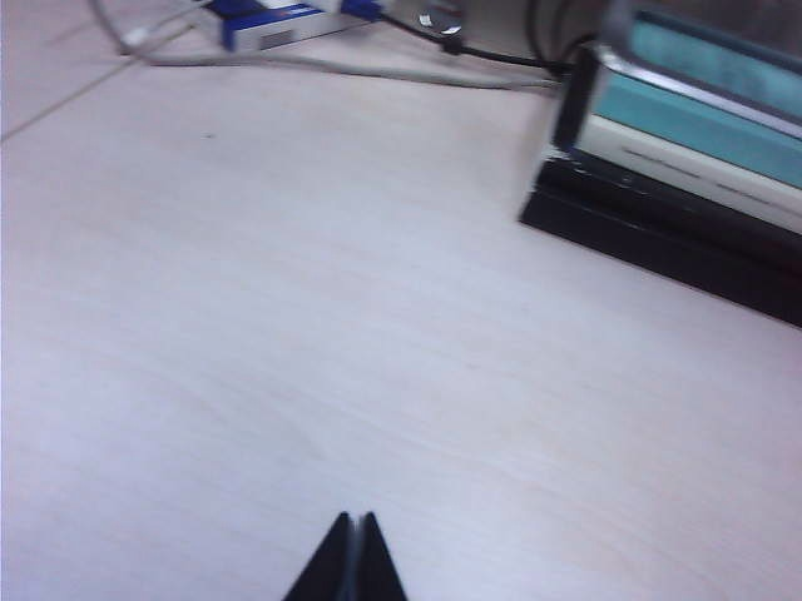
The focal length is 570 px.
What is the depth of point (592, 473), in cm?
28.5
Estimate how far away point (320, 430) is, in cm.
26.9
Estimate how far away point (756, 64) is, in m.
0.447
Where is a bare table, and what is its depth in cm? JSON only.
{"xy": [315, 314], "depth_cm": 31.4}
